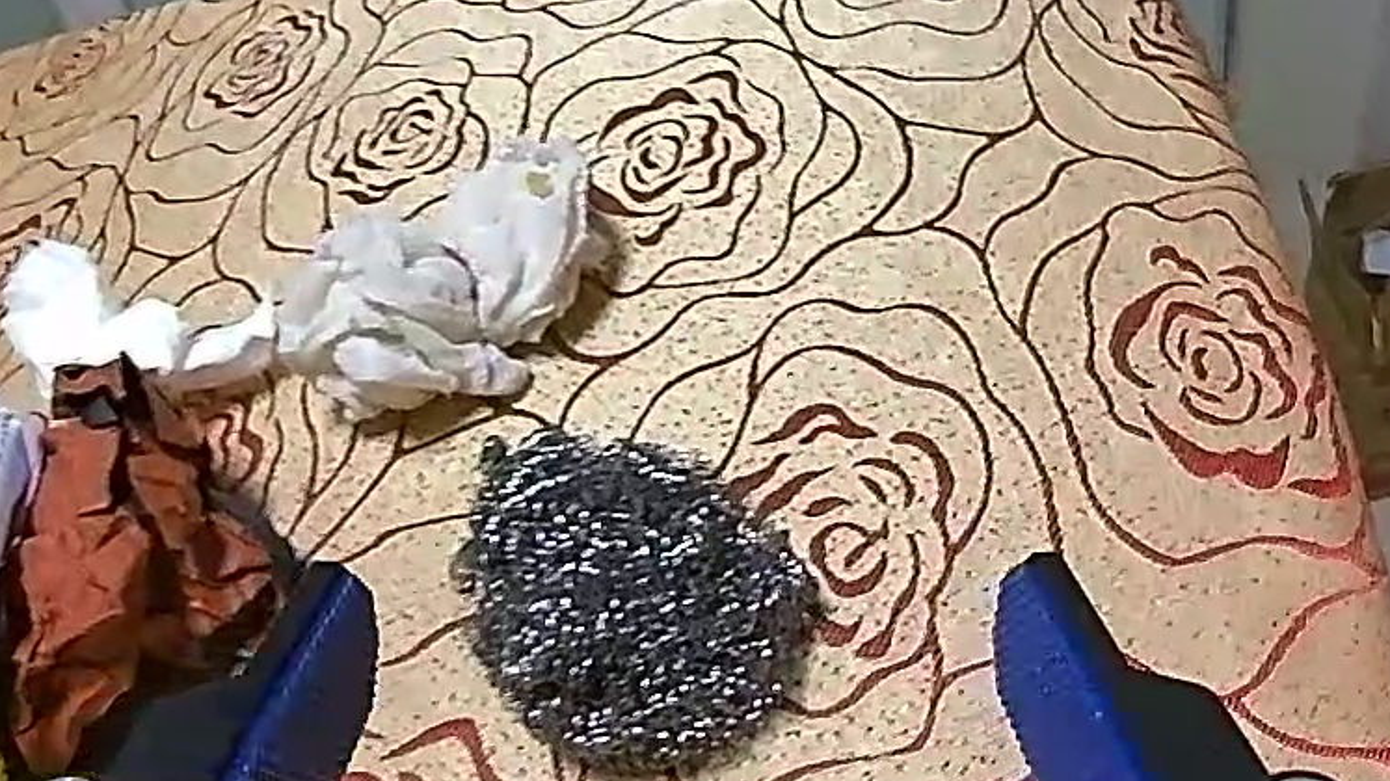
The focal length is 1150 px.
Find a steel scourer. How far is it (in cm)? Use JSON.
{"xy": [629, 594], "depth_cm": 18.7}
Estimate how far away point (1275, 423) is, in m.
0.223
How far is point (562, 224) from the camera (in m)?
0.276
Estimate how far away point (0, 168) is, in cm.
44.6
